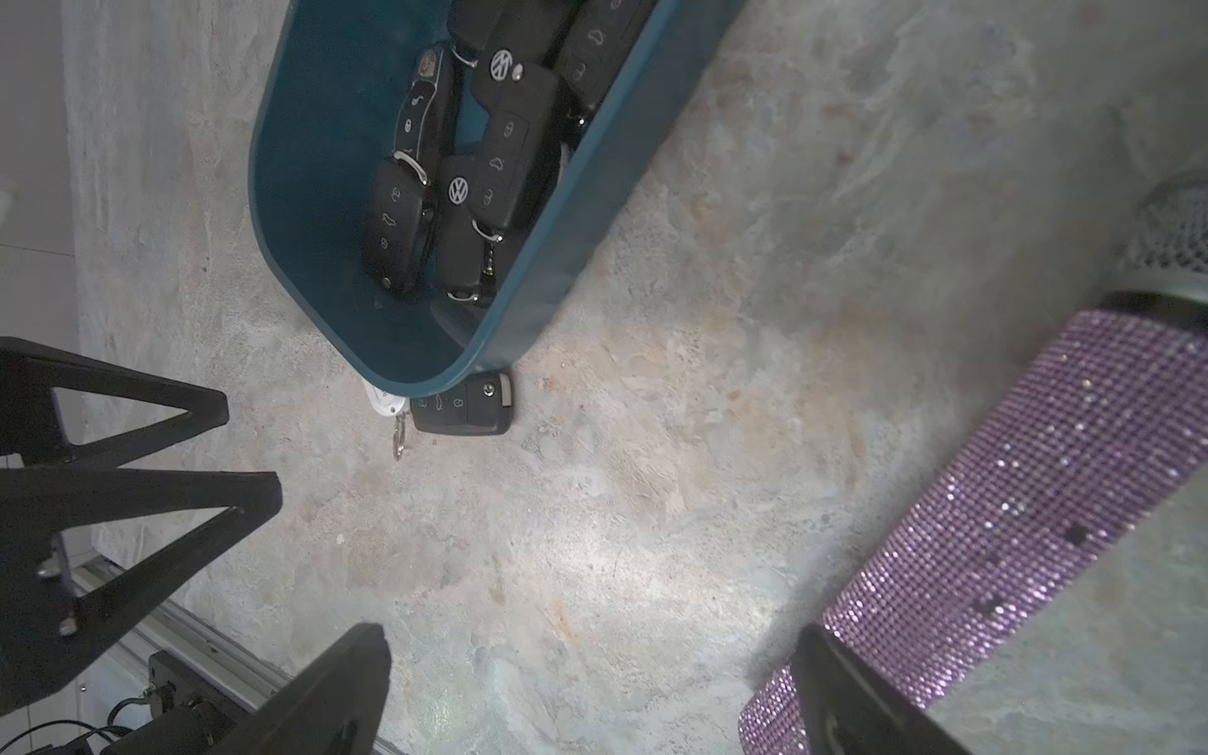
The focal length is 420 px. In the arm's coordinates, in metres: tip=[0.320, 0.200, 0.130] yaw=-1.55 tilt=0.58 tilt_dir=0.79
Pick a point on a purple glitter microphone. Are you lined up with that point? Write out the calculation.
Purple glitter microphone: pixel (1029, 533)
Going straight down, the gripper lands at: (693, 496)
Offset right in the image ≈ 0.103 m
Offset up in the image ≈ 0.014 m (as if seen from straight overhead; perspective puts the point's pixel below the landing spot)
Image right, in the arm's axes = (cos(yaw), sin(yaw)) = (cos(-1.55), sin(-1.55)) = (0.021, -1.000)
Image up, in the arm's axes = (-sin(yaw), cos(yaw)) = (1.000, 0.021)
Move = offset right × image right + offset up × image up = 0.103 × (0.021, -1.000) + 0.014 × (1.000, 0.021) = (0.016, -0.103) m
New position = tip + move = (0.320, 0.200) + (0.016, -0.103) = (0.336, 0.097) m
Length of the move = √(0.016² + (-0.103)²) = 0.104 m
Lined up (within 0.02 m)? 0.104 ≥ 0.02, so no
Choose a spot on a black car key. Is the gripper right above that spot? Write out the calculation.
Black car key: pixel (472, 410)
Going straight down, the gripper lands at: (693, 496)
Offset right in the image ≈ -0.117 m
Offset up in the image ≈ 0.034 m
Image right, in the arm's axes = (cos(yaw), sin(yaw)) = (cos(-1.55), sin(-1.55)) = (0.021, -1.000)
Image up, in the arm's axes = (-sin(yaw), cos(yaw)) = (1.000, 0.021)
Move = offset right × image right + offset up × image up = -0.117 × (0.021, -1.000) + 0.034 × (1.000, 0.021) = (0.032, 0.118) m
New position = tip + move = (0.320, 0.200) + (0.032, 0.118) = (0.352, 0.318) m
Length of the move = √(0.032² + 0.118²) = 0.122 m
Lined up (within 0.02 m)? 0.122 ≥ 0.02, so no
